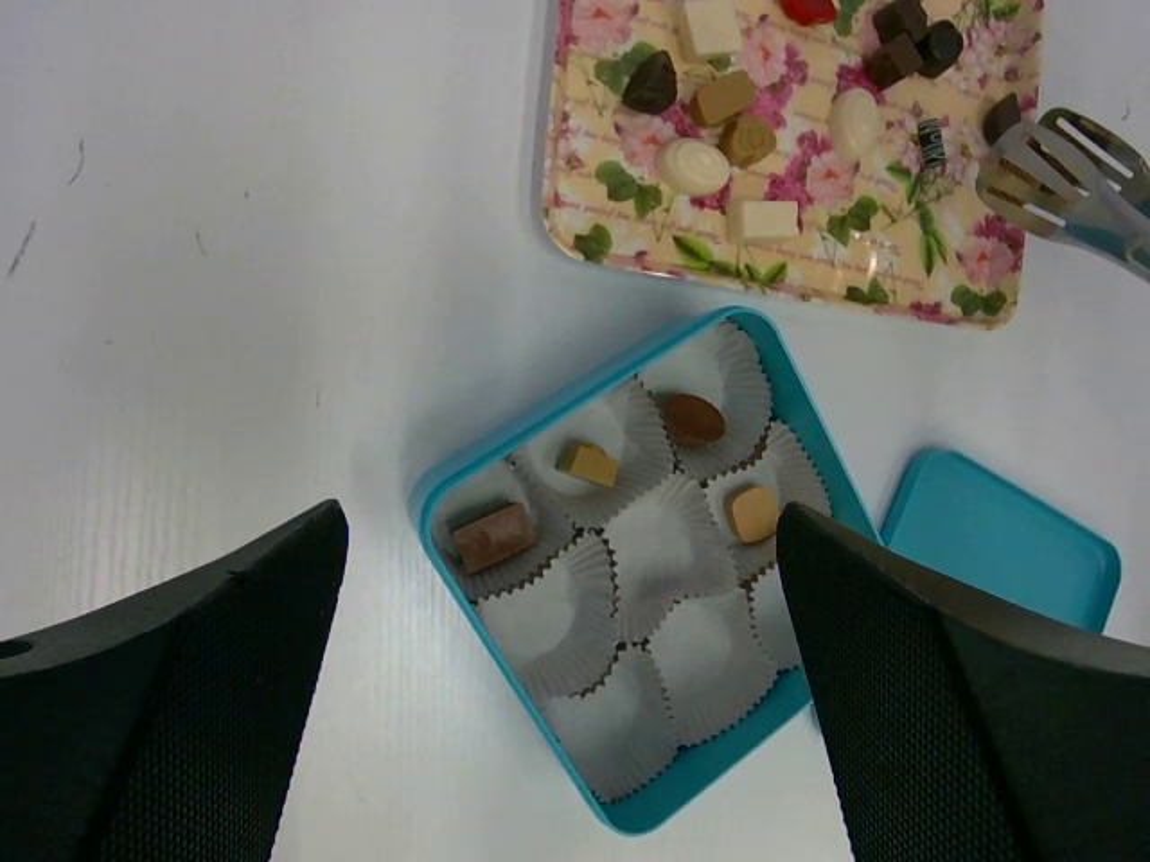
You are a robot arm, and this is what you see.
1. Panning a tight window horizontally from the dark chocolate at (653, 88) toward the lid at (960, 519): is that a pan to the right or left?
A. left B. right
B.
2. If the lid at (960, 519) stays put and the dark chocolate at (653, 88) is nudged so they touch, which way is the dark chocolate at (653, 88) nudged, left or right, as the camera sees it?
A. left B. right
B.
